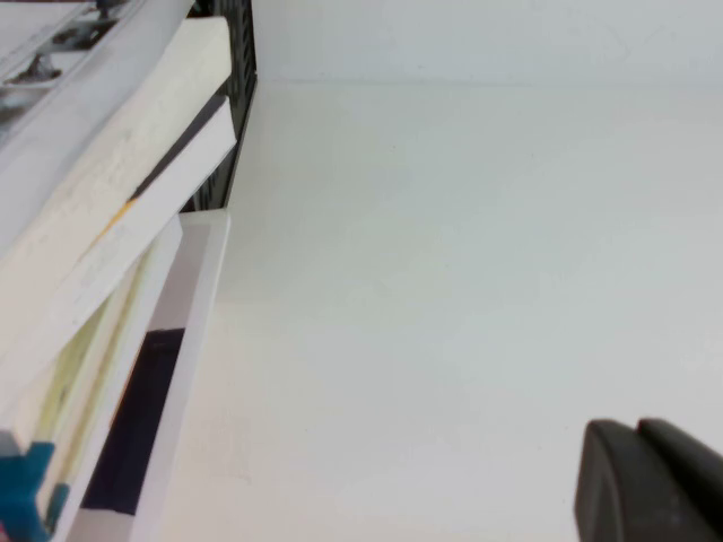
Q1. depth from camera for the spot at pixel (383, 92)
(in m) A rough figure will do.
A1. 0.56

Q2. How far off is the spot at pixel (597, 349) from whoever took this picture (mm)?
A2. 348

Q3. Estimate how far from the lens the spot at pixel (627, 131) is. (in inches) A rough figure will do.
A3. 20

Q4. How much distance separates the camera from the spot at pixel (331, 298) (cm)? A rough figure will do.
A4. 37

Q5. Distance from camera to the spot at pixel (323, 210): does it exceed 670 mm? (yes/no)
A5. No

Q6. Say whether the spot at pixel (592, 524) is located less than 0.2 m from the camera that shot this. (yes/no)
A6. Yes

